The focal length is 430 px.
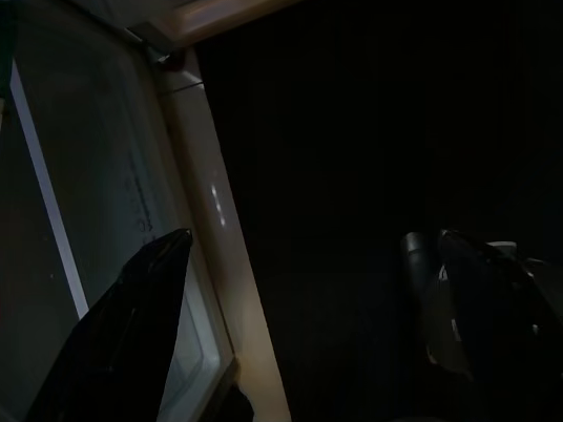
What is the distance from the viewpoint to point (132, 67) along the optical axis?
1.792 ft

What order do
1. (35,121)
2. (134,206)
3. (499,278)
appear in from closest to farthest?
(499,278), (35,121), (134,206)

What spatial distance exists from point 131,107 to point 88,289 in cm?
26.5

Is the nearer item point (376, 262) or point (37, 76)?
point (37, 76)

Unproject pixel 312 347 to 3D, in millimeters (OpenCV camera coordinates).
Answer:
(47, 205, 645)

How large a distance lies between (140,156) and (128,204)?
0.236 feet

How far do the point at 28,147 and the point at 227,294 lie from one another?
1.195 feet

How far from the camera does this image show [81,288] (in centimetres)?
36.1

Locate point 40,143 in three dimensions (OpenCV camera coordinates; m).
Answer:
(-0.208, -0.059, 0.372)

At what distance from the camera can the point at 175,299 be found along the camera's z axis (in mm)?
97

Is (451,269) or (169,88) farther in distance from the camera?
(169,88)

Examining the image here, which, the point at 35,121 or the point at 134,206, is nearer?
the point at 35,121

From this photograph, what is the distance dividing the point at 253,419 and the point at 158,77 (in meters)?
0.532

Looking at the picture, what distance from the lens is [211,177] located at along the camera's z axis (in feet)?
2.058

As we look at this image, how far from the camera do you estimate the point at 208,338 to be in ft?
1.927

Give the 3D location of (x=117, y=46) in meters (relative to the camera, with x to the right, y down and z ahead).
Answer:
(-0.201, -0.202, 0.522)

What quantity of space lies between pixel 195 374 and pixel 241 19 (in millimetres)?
454

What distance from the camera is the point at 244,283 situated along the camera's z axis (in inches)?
25.53

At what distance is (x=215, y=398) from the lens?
52.1 cm

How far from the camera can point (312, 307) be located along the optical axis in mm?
639

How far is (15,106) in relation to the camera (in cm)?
36.5

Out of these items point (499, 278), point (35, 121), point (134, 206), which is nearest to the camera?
point (499, 278)

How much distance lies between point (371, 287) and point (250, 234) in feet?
0.634
